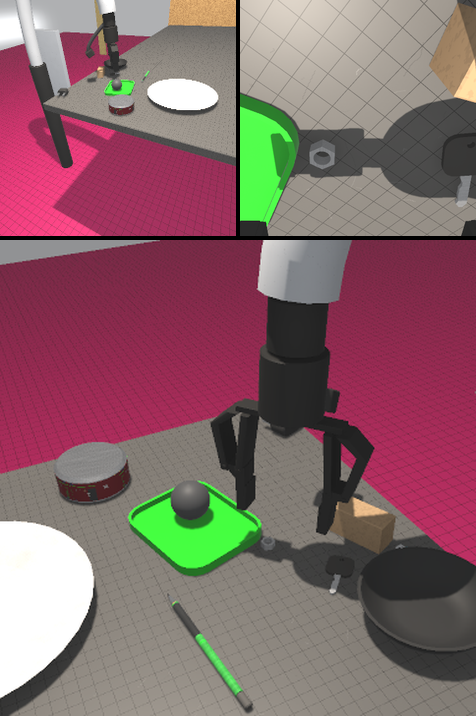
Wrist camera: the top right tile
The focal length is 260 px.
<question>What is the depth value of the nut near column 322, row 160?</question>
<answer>14.2 cm</answer>
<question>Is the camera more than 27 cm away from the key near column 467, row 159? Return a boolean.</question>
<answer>False</answer>
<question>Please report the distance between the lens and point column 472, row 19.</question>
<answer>9.2 cm</answer>
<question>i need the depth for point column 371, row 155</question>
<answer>14.5 cm</answer>
